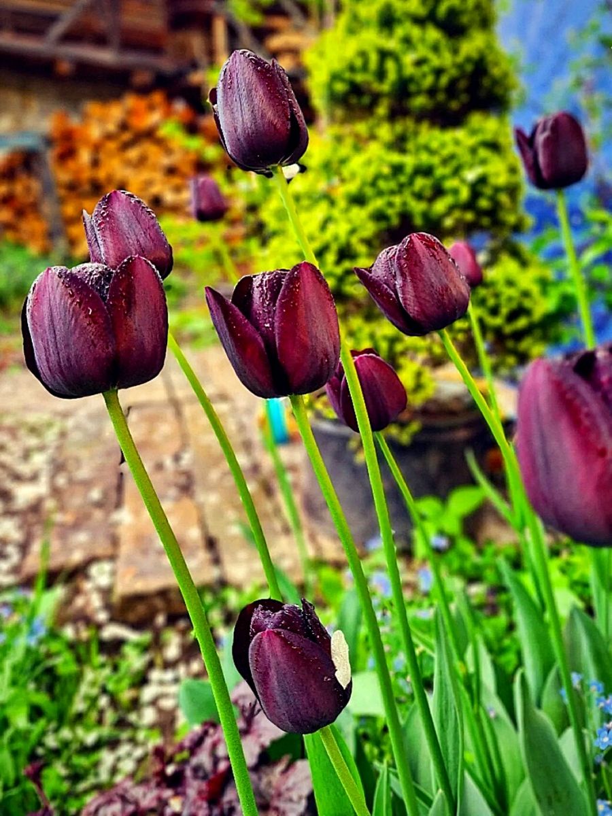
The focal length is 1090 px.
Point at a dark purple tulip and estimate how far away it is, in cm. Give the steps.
Position in the image: (94, 327)
Edge pixels: (24, 353), (164, 301)
Size in the image = √((164 − 24)² + (353 − 301)²) = 149 px
Real size ≈ 6.3 cm
Distance = focal length × real size / size in the image = 1090 × 6.3 / 149 = 46.1 cm
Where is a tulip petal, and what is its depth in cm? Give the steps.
Position in the image: (137, 321)
Edge pixels: (137, 256), (139, 384)
Size in the image = √((139 − 137)² + (384 − 256)²) = 128 px
Real size ≈ 5.4 cm
Distance = focal length × real size / size in the image = 1090 × 5.4 / 128 = 46.0 cm
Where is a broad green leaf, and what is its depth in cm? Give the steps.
Position in the image: (448, 710)
Edge pixels: (438, 613), (457, 800)
Size in the image = √((457 − 438)² + (800 − 613)²) = 188 px
Real size ≈ 10.2 cm
Distance = focal length × real size / size in the image = 1090 × 10.2 / 188 = 59.1 cm
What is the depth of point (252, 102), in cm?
49.7
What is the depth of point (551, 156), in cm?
70.8
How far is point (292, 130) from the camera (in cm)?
50.6
